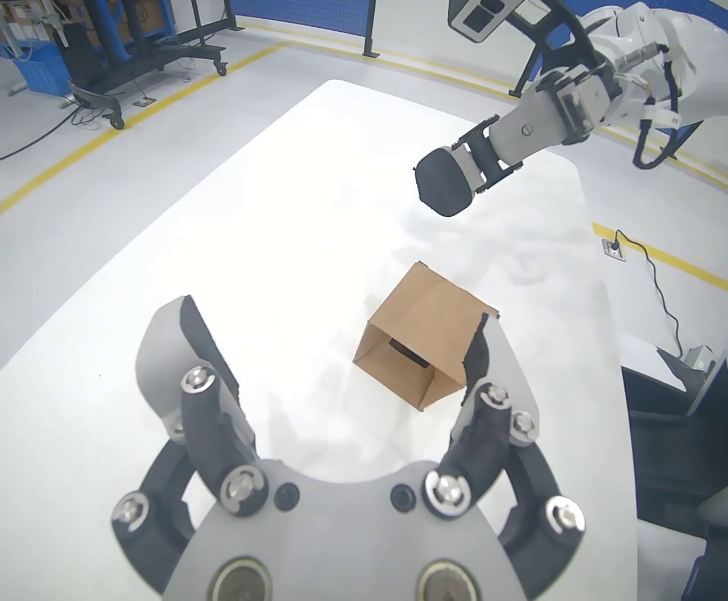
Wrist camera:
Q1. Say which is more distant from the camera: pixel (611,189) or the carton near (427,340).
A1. pixel (611,189)

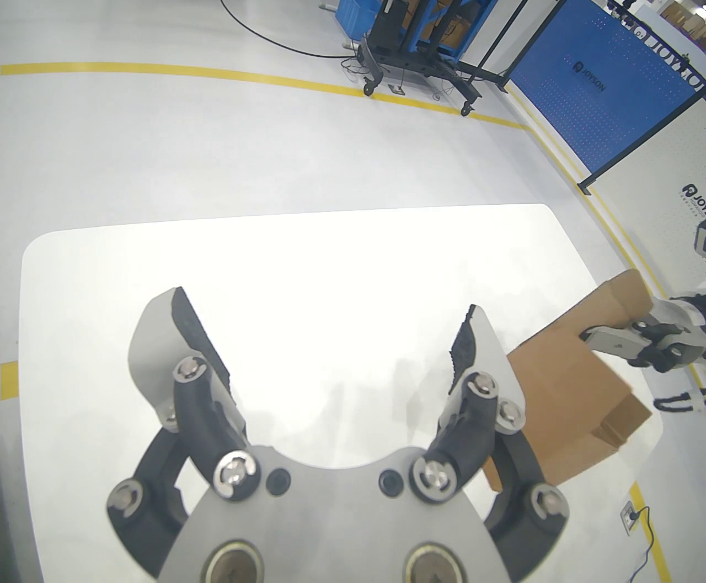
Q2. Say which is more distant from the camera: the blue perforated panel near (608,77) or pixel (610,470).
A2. the blue perforated panel near (608,77)

